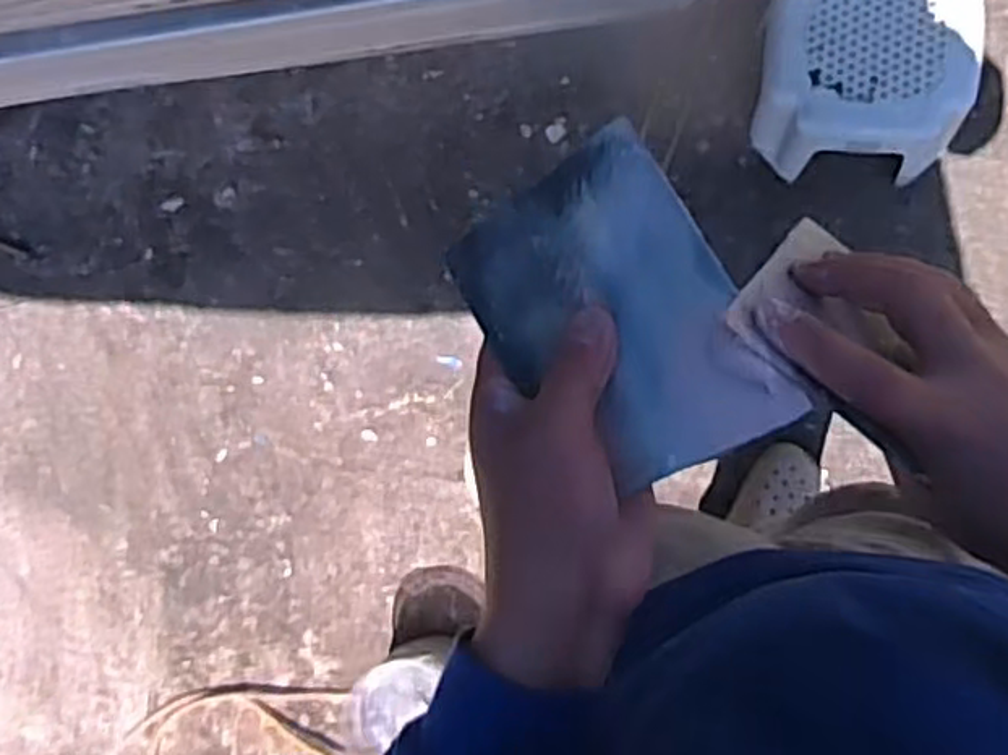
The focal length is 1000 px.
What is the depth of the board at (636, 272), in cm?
40.5
